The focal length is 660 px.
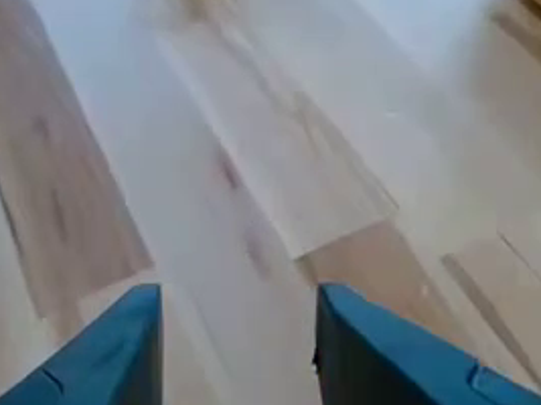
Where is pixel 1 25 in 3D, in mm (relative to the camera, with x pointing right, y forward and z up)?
(-128, 298, 84)

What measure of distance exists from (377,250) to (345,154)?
0.043 metres

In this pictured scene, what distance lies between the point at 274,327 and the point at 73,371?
0.147 m

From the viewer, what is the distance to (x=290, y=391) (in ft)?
0.666

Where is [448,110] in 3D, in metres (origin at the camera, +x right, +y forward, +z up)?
(0.069, 0.269, 0.036)

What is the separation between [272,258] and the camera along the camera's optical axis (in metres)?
0.230

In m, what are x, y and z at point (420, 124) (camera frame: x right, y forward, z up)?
(0.057, 0.265, 0.030)

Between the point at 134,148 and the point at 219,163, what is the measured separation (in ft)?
0.114

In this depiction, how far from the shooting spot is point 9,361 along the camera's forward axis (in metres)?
0.205

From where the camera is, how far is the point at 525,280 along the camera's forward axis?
0.743ft

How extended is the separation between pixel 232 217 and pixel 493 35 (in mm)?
143

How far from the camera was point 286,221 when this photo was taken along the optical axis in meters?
0.238

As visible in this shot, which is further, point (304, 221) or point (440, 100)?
point (440, 100)

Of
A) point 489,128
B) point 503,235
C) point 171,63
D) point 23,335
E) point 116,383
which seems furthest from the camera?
point 171,63

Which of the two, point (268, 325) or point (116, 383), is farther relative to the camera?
point (268, 325)

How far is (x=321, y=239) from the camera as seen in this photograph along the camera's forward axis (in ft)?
0.768

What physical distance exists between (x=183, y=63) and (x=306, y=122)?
0.062m

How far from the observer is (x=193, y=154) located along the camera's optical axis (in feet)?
0.837

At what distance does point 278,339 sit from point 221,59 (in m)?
0.131

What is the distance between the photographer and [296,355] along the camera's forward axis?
210 mm

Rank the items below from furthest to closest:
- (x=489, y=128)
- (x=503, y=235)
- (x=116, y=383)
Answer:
1. (x=489, y=128)
2. (x=503, y=235)
3. (x=116, y=383)

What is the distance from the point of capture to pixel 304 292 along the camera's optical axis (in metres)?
0.222

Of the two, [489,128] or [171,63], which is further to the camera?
[171,63]
